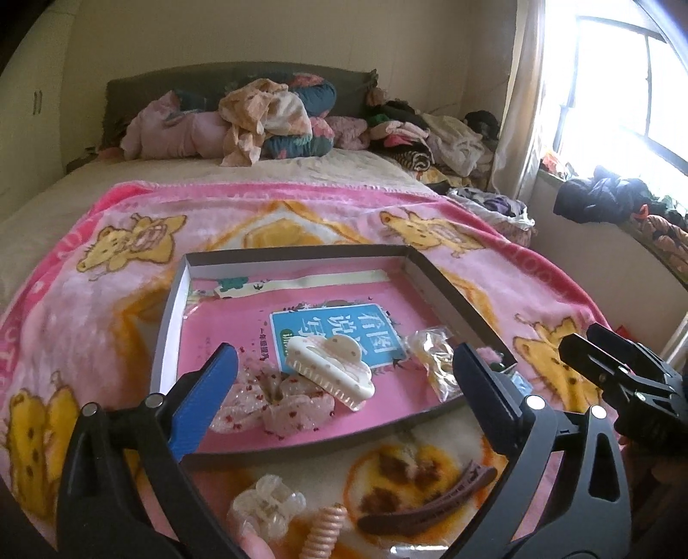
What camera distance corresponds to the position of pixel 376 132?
152.1cm

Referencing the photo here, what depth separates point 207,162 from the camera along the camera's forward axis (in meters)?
0.896

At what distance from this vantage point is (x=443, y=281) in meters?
0.311

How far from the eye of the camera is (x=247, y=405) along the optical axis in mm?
145

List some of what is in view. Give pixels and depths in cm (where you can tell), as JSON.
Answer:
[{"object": "brown clip", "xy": [428, 514]}, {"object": "spiral tie", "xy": [325, 531]}, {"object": "scrunchie", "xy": [275, 398]}, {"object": "pink blanket", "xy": [538, 293], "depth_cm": 38.0}, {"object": "box", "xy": [170, 310], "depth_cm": 20.5}, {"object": "packet", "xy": [432, 359], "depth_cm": 22.2}]

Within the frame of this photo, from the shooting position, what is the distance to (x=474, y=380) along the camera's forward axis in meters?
0.084

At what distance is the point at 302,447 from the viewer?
0.130m

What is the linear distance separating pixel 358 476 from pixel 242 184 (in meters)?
0.616

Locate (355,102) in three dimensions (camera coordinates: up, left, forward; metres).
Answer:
(1.257, -0.092, 1.654)

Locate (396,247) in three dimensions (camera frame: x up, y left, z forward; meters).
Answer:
(0.036, -0.074, 0.363)

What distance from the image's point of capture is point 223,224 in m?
0.419

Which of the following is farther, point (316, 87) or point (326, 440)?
point (316, 87)

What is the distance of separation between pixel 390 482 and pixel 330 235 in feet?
1.207

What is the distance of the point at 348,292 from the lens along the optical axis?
316 mm

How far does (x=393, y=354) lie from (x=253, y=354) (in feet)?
0.430

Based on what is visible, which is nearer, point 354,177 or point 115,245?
point 115,245

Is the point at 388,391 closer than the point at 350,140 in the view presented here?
Yes

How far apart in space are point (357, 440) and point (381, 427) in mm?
19
